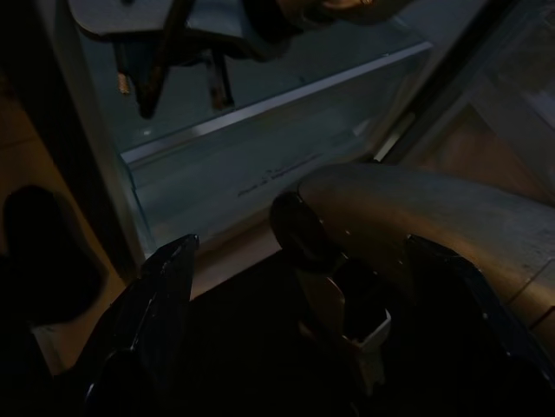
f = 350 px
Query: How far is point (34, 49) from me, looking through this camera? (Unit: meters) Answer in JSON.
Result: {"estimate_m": 0.166}
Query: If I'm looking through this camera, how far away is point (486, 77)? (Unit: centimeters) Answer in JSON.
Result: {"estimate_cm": 43.4}
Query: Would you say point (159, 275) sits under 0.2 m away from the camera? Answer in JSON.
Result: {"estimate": true}
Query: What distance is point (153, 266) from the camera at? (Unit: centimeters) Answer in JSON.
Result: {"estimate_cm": 8.6}
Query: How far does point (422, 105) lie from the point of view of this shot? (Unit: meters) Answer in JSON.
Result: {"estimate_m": 0.534}
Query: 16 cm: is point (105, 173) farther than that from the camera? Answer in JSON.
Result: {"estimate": true}
